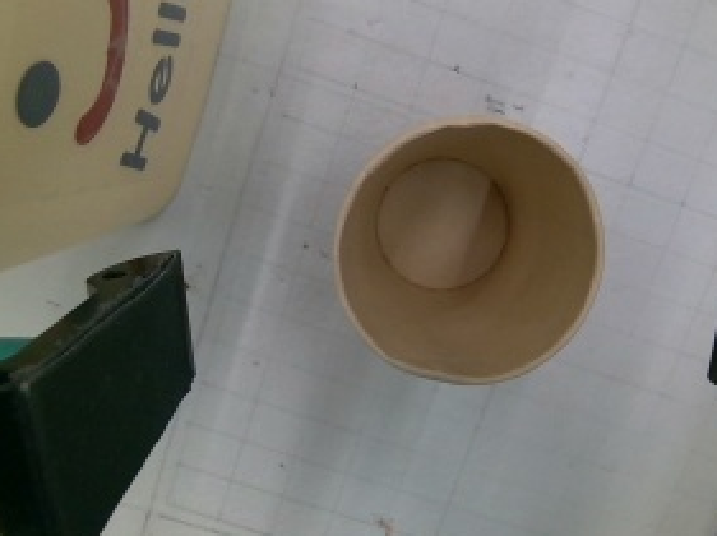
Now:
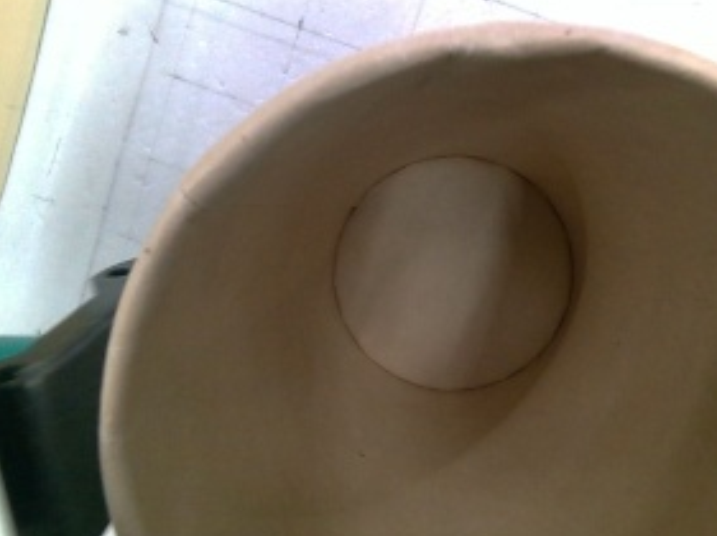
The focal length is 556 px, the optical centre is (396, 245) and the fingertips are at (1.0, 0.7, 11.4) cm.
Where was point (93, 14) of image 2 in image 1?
[237, 81]
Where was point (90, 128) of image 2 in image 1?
[233, 146]
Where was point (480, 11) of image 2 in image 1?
[454, 78]
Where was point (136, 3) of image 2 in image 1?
[262, 74]
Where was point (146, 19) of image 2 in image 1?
[268, 83]
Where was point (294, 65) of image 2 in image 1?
[352, 109]
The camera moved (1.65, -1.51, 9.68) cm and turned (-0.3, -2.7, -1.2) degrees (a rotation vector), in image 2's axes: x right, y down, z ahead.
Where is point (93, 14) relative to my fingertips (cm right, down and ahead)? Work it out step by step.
Match in image 1: (237, 81)
Lens distortion: small
With the camera's turn undone = (237, 81) rotated by (0.3, 2.7, 1.2) degrees = (268, 77)
Disparity in x = 268 - 93 = 175 px
Pixels from centre = 268 - 396 = -128 px
Depth = (focal length * move right - pixels from centre * move ahead) / disparity = (556 * 1.65 - (-128) * 9.68) / 175 = (917.4 - (-1239.04)) / 175 = 2156.44 / 175 = 12.3 cm
Right of the camera = (x - centre x) * depth / focal length = (93 - 396) * 12.3 / 556 = -6.7 cm
Down from the camera = (y - centre y) * depth / focal length = (14 - 245) * 12.3 / 556 = -5.1 cm
Offset = (right, down, depth) - fingertips = (-6.7, -5.1, 12.3) - (1.0, 0.7, 11.4) = (-7.7, -5.8, 0.9) cm
Would the fingertips close on that exact spot? no
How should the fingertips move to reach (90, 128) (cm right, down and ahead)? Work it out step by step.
Match in image 1: (233, 146)
Lens distortion: small
With the camera's turn undone = (233, 146) rotated by (0.3, 2.7, 1.2) degrees = (263, 141)
Disparity in x = 263 - 90 = 173 px
Pixels from centre = 263 - 396 = -133 px
Depth = (focal length * move right - pixels from centre * move ahead) / disparity = (556 * 1.65 - (-133) * 9.68) / 173 = (917.4 - (-1287.44)) / 173 = 2204.84 / 173 = 12.7 cm
Right of the camera = (x - centre x) * depth / focal length = (90 - 396) * 12.7 / 556 = -7.0 cm
Down from the camera = (y - centre y) * depth / focal length = (128 - 245) * 12.7 / 556 = -2.7 cm
Offset = (right, down, depth) - fingertips = (-7.0, -2.7, 12.7) - (1.0, 0.7, 11.4) = (-8.0, -3.4, 1.3) cm
Would the fingertips close on that exact spot? no
